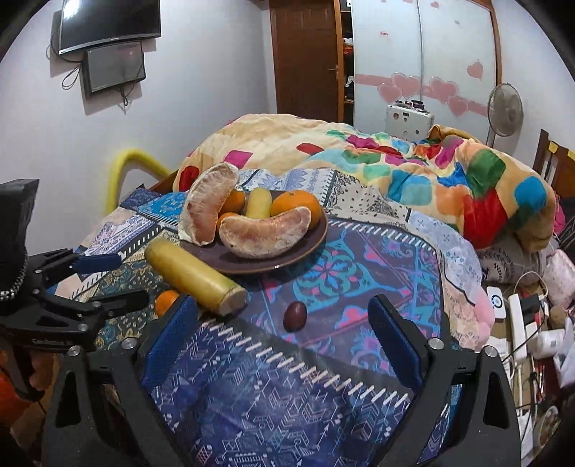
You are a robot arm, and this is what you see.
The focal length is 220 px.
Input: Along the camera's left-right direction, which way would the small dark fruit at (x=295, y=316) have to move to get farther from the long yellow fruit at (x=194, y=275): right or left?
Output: Right.
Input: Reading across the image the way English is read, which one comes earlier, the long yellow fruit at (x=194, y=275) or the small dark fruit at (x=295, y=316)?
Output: The long yellow fruit.
